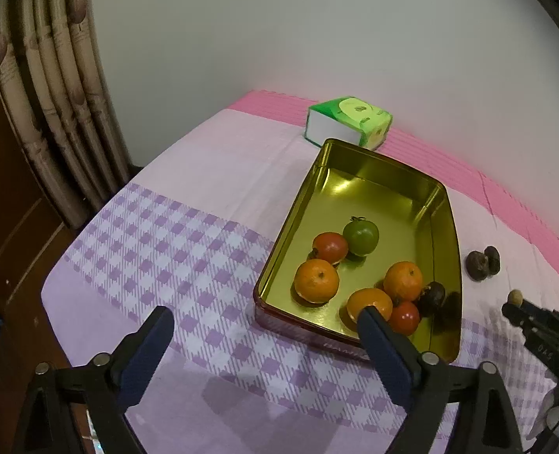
camera depth of pixel (326,167) ... 322 mm.
camera depth of pixel (349,194) ... 299 mm.
camera depth of pixel (289,54) ... 435 mm.
camera depth of pixel (95,205) ... 839 mm.
camera depth of pixel (199,359) ... 165 mm.
camera depth of pixel (261,183) ... 297 mm.
pixel (408,216) z distance from camera ... 287 mm.
direct distance pixel (326,167)–pixel (199,359) ... 277 mm.
